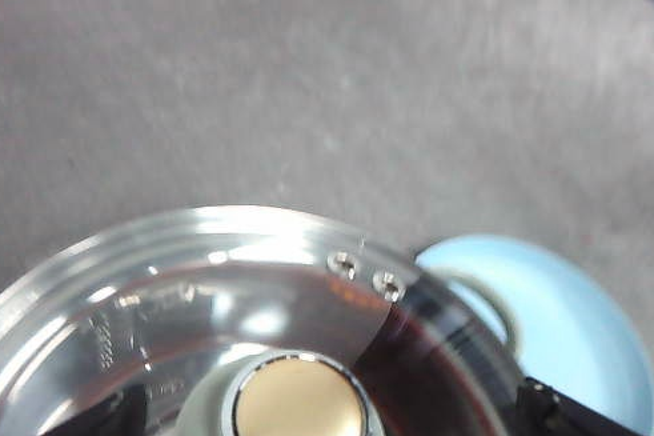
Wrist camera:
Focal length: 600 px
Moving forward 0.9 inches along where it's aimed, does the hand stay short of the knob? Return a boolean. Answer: true
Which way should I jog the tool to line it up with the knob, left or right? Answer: left
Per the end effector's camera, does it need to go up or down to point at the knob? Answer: down
